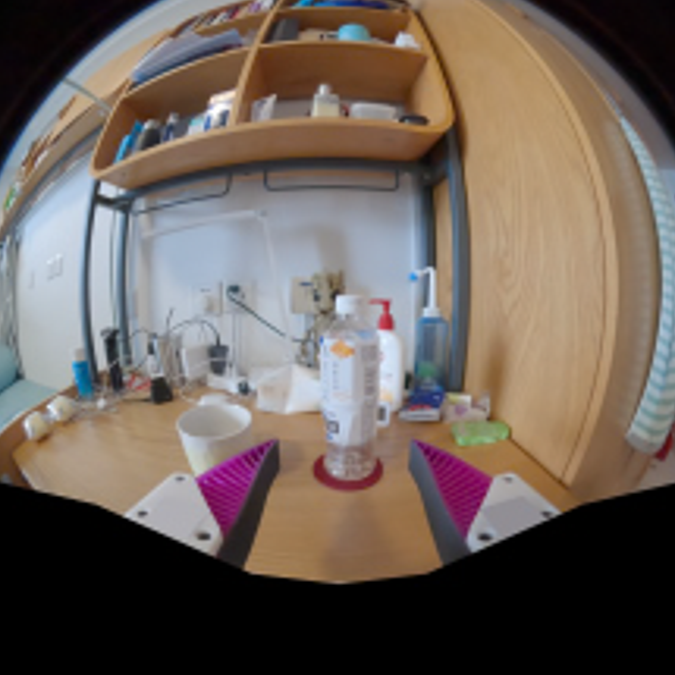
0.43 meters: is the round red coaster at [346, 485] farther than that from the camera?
No
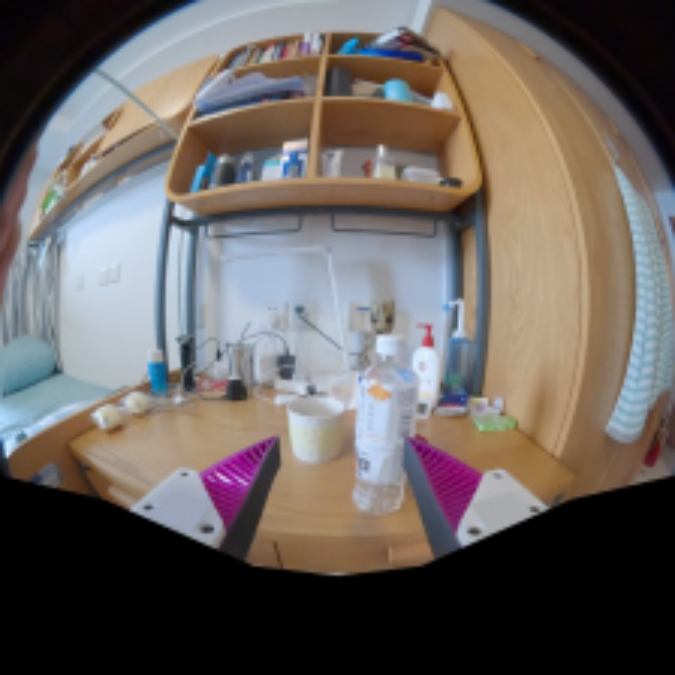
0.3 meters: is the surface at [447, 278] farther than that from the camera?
Yes
